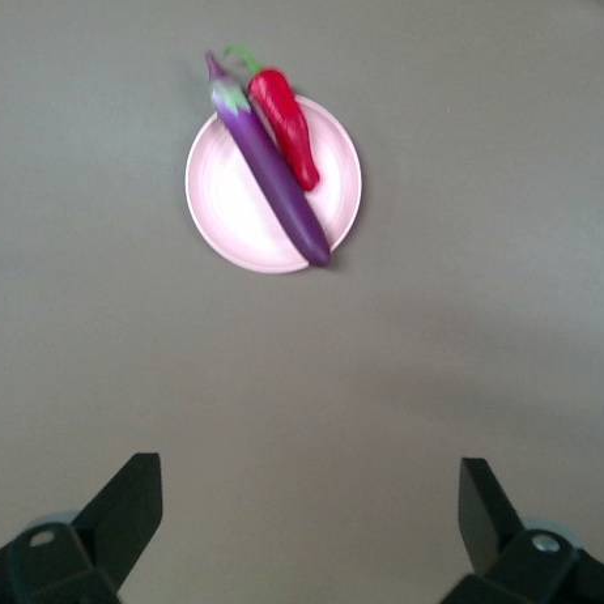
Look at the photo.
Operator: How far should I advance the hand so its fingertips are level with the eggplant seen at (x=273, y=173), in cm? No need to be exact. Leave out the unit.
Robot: 39
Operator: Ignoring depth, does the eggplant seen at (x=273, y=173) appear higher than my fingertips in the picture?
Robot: yes
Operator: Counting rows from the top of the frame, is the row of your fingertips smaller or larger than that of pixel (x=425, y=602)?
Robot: smaller
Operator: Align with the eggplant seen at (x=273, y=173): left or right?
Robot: left
